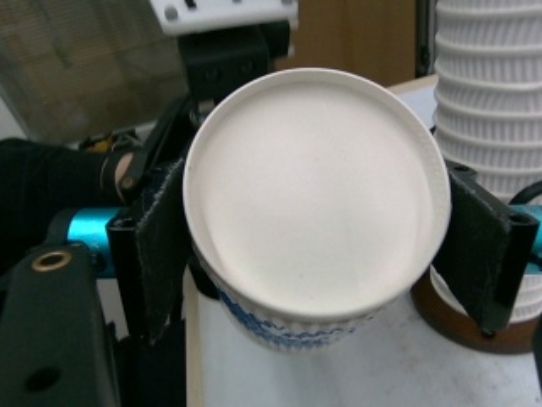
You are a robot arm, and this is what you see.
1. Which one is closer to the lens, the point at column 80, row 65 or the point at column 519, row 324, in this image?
The point at column 519, row 324.
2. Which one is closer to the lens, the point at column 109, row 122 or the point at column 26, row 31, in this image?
The point at column 26, row 31.
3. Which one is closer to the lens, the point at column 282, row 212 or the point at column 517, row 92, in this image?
The point at column 282, row 212.
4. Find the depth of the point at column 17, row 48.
About 2.06 metres.
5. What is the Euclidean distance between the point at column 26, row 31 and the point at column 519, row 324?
About 2.55 metres.
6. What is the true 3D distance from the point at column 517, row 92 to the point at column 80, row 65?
About 2.51 metres.
